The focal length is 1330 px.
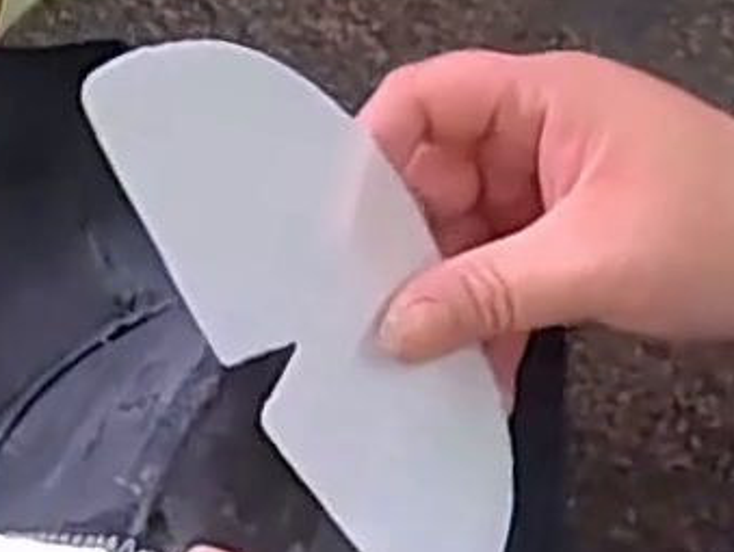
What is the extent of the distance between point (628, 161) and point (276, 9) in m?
0.25

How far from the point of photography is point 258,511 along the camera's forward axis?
0.34 m

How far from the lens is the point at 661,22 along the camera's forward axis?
53.6 cm

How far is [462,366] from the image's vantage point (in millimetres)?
323

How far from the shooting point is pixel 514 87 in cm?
31.8

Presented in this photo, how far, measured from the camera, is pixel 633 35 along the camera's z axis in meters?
0.53

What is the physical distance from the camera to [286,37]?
1.713 feet

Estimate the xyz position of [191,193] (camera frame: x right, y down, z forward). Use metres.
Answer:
(-0.038, -0.018, 0.284)

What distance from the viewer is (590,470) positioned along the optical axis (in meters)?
0.48

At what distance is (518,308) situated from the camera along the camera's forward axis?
1.021 feet

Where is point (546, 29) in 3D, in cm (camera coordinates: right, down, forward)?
(7.2, -9.9, 53.3)

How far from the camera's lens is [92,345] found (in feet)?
1.40

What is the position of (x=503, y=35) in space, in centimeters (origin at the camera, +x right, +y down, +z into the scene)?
(5.5, -9.7, 53.2)

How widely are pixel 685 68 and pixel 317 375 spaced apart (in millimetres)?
291

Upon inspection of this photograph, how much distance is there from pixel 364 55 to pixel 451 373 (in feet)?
0.76
